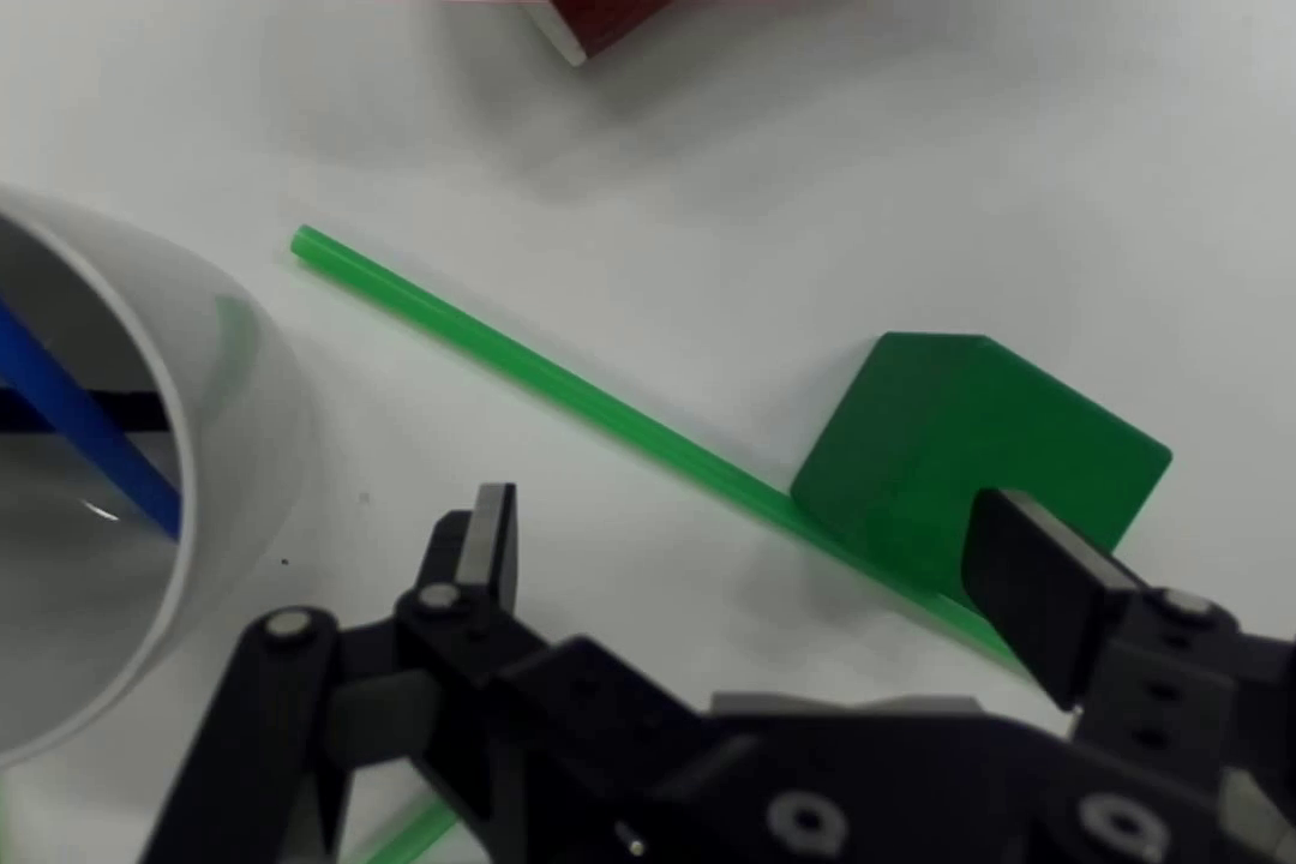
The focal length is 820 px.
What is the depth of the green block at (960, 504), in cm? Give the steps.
Real size ≈ 4.9 cm
Endpoints: (914, 580), (1042, 371)
Size in the image = √((1042 − 914)² + (580 − 371)²) = 245 px
Depth = focal length × real size ÷ size in the image = 820 × 4.9 ÷ 245 = 16.4 cm
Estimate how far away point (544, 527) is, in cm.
21.8
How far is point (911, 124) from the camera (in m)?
0.207
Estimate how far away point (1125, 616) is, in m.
0.112
